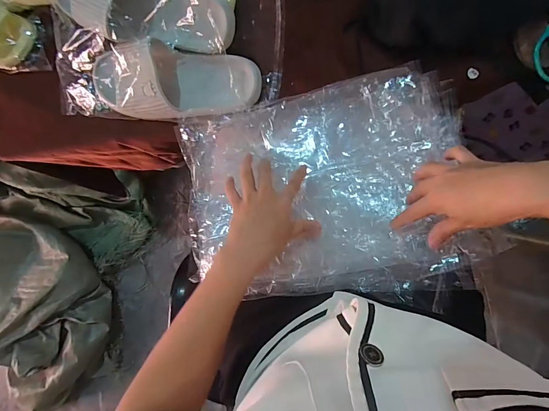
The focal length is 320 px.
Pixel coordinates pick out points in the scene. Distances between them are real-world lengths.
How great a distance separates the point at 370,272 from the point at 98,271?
3.249 feet

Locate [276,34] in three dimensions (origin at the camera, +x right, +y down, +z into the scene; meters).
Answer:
(0.003, -0.267, 0.494)

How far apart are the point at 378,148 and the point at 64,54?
0.522m

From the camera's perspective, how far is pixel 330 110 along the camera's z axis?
51.0 cm

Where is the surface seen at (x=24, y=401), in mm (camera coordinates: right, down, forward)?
(-846, 663, 1066)

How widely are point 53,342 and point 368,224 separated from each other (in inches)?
44.05

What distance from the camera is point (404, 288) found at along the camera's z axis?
0.420 metres

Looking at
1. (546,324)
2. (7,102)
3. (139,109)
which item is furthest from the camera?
(546,324)

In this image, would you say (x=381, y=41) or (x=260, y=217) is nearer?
(x=260, y=217)

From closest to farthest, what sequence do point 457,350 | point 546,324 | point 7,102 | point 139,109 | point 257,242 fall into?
point 457,350 → point 257,242 → point 139,109 → point 7,102 → point 546,324

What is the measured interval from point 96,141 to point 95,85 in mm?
99

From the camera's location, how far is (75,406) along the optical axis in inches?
47.27

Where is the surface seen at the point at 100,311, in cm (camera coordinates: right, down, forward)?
(-59.8, 36.3, 108.3)

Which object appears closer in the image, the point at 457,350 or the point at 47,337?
the point at 457,350

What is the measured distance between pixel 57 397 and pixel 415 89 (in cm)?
139.0

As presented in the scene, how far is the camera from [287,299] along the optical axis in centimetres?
43.4

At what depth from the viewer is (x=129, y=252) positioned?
1104 mm

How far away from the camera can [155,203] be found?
3.664 feet

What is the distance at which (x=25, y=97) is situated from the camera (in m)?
0.587

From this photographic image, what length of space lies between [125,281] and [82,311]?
15.3cm

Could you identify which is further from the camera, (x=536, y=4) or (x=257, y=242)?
(x=536, y=4)

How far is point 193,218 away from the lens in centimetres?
51.3

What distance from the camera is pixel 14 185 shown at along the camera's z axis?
100.5 cm
